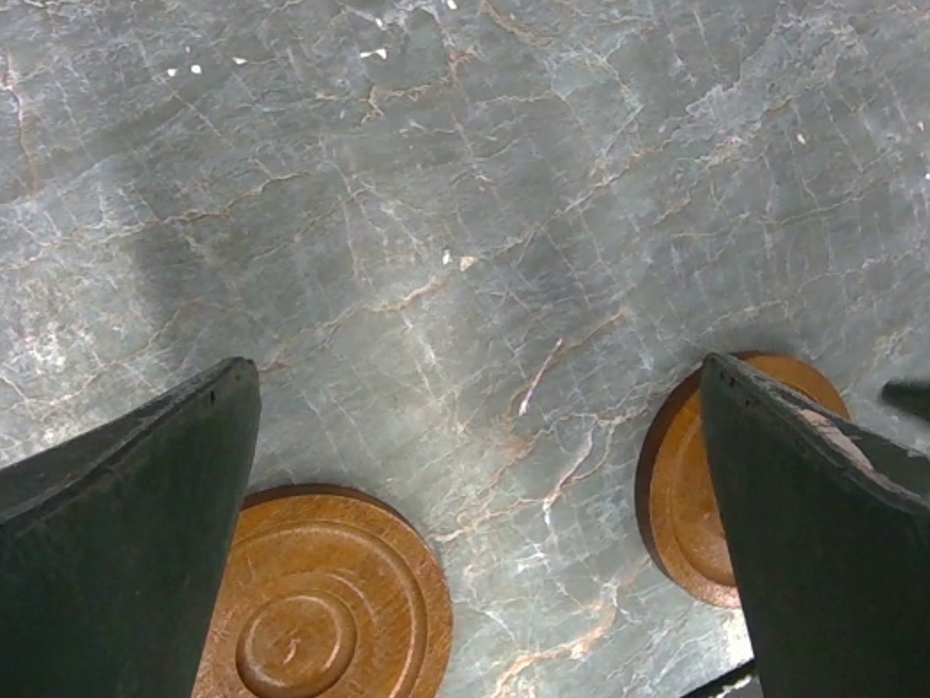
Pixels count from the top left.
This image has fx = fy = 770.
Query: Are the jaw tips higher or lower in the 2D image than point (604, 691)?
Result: In the 2D image, the jaw tips appear higher than point (604, 691).
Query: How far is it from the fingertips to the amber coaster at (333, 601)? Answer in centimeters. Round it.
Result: Around 16 cm to the amber coaster at (333, 601).
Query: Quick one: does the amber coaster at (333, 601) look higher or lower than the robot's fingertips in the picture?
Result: The amber coaster at (333, 601) is lower in the picture.
